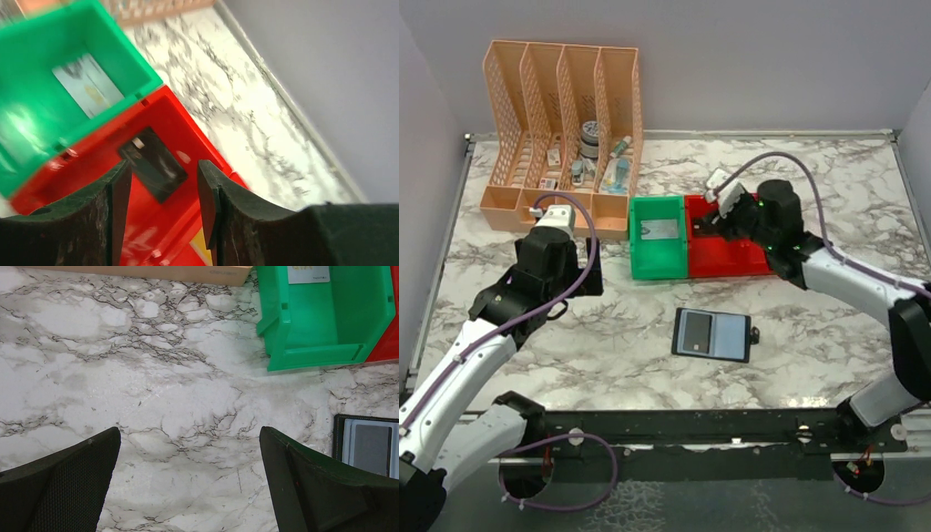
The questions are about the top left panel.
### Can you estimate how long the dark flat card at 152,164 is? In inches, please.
3 inches.

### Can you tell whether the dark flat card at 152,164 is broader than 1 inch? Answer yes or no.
Yes.

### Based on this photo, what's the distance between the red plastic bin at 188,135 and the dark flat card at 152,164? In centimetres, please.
7 centimetres.

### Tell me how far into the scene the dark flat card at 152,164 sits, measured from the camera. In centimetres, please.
29 centimetres.

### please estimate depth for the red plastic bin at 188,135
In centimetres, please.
26 centimetres.

